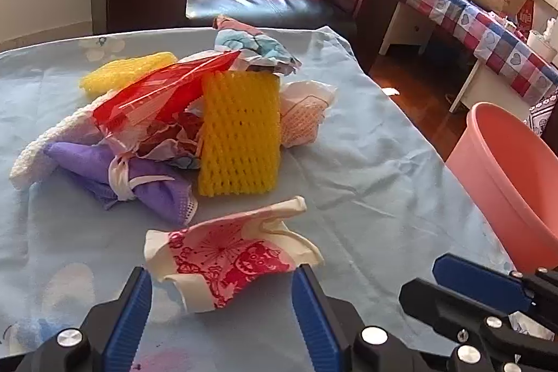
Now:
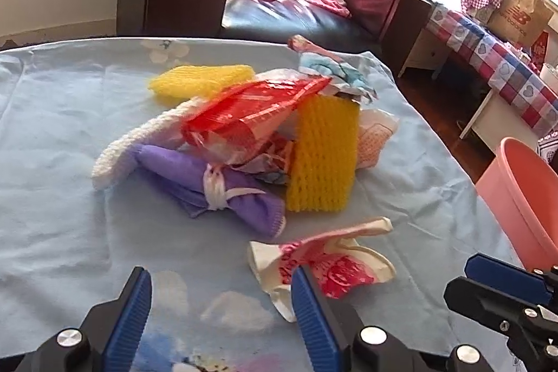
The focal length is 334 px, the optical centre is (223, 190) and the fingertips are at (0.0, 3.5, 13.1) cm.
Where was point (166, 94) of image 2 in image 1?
[91, 90]
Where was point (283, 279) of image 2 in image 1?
[179, 268]
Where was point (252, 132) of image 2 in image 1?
[129, 118]
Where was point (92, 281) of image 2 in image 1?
[13, 275]
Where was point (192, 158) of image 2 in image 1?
[101, 151]
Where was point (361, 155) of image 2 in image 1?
[291, 131]
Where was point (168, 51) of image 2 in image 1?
[104, 48]
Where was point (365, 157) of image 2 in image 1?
[298, 133]
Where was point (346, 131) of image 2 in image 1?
[262, 106]
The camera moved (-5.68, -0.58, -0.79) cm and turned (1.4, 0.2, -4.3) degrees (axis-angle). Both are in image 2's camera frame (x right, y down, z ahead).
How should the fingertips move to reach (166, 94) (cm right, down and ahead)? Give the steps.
Same point in image 1: (91, 90)
Lens distortion: too large to triangulate
Estimated depth ~ 26.9 cm
Right of the camera ~ -4.8 cm
Down from the camera ~ -8.1 cm
From the fingertips = (right, down, depth) - fingertips = (-4.8, -8.1, 26.9) - (0.0, 3.5, 13.1) = (-4.8, -11.6, 13.8) cm
Between the fingers? no
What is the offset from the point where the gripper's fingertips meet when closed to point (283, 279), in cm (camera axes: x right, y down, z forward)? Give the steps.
Same point in image 1: (179, 268)
Lens distortion: small
Without the rotation = (179, 268) rotated by (-1.4, -0.2, 4.3) degrees = (171, 273)
Shift in x = 171 - 283 = -112 px
Pixels from centre = 171 - 223 = -52 px
Depth = (focal length * move right - pixels from centre * move ahead) / shift = (334 * (-5.68) - (-52) * (-0.79)) / (-112) = (-1897.12 - 41.08) / (-112) = -1938.2 / (-112) = 17.3 cm
Right of the camera ~ 3.2 cm
Down from the camera ~ 4.8 cm
From the fingertips = (right, down, depth) - fingertips = (3.2, 4.8, 17.3) - (0.0, 3.5, 13.1) = (3.2, 1.3, 4.2) cm
Between the fingers? no
